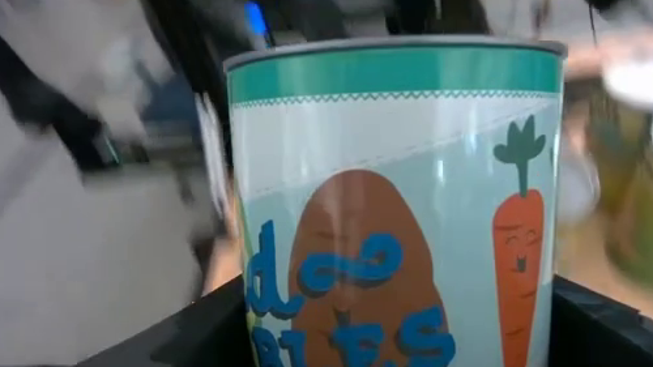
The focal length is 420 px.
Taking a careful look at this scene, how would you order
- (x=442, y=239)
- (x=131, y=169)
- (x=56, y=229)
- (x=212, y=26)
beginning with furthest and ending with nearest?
(x=56, y=229) → (x=131, y=169) → (x=212, y=26) → (x=442, y=239)

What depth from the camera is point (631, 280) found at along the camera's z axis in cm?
25.7

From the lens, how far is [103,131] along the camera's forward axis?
0.724m

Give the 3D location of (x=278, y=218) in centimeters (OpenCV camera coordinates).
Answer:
(-0.7, 0.6, 6.7)

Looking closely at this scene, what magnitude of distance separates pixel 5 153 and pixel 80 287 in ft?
4.540

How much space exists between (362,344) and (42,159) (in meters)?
2.879

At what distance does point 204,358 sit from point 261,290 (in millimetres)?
14

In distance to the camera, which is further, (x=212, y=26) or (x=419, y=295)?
(x=212, y=26)

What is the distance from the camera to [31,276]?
1.805 meters

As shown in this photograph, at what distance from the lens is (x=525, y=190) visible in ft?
0.210

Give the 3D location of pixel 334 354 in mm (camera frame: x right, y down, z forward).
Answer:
(1, 27, 64)

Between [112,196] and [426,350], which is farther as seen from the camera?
[112,196]

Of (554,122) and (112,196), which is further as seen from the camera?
(112,196)

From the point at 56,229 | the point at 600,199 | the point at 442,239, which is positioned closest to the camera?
the point at 442,239

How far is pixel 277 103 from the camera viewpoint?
66 mm

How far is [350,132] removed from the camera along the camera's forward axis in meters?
0.061

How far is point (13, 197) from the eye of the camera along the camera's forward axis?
2.244 m

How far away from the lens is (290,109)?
0.064 m

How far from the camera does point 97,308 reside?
1.608 meters

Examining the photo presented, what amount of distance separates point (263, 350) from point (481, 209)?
44 millimetres

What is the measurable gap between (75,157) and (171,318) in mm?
742

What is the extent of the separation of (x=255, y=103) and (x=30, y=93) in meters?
0.705

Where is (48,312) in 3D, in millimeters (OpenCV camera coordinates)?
(-1044, 490, 1639)
